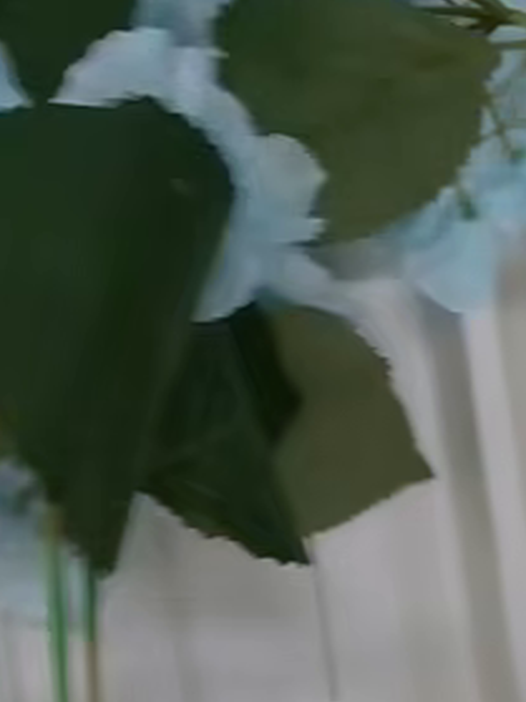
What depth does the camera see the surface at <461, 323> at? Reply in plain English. 34.0 cm from the camera.
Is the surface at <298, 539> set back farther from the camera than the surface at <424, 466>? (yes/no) No.
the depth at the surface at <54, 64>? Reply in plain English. Roughly 23.8 cm from the viewpoint.
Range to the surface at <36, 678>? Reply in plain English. I'd say 32.9 cm.
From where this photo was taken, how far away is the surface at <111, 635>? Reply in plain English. Roughly 33.5 cm from the viewpoint.
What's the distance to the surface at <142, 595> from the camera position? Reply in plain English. That's 33.8 cm.
